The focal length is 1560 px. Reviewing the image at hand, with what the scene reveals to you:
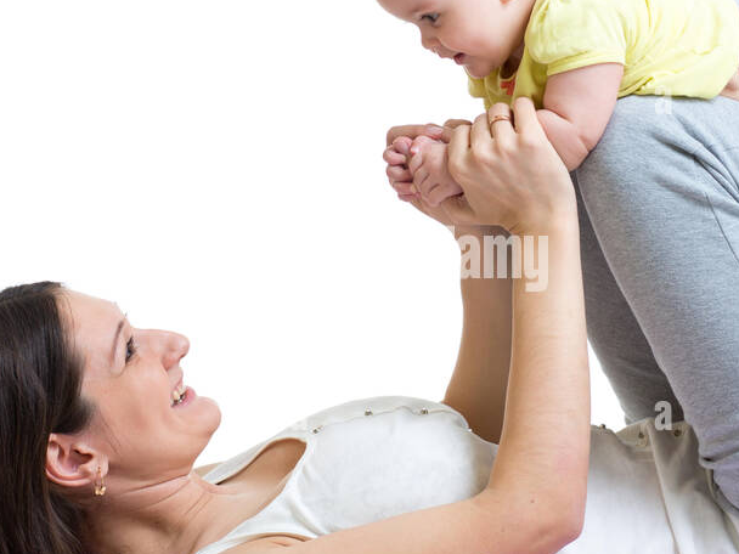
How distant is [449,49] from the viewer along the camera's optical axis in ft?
7.70

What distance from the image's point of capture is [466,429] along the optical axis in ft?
7.38

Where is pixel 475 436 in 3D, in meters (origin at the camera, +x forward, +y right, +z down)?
(2.25, 0.15, 0.23)

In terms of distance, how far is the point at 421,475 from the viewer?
213cm

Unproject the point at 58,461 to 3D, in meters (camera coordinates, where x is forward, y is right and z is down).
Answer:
(2.15, -0.42, 0.25)

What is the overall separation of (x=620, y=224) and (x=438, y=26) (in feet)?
1.38

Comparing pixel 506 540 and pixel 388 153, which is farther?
pixel 388 153

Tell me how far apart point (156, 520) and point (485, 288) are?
644 millimetres

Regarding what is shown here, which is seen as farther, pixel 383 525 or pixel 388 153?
pixel 388 153

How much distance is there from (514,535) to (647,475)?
377mm

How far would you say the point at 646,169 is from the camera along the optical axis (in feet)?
6.91

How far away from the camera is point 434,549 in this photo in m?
1.95

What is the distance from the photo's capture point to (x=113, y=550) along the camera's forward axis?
7.36 ft

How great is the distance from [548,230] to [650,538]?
47 centimetres

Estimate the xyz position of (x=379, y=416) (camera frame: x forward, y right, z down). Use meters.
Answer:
(2.24, 0.02, 0.20)

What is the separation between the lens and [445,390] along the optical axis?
8.58ft

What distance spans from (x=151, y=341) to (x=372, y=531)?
0.48 meters

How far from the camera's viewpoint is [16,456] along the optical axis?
212cm

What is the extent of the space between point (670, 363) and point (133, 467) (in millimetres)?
758

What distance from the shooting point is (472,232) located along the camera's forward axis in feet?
8.01
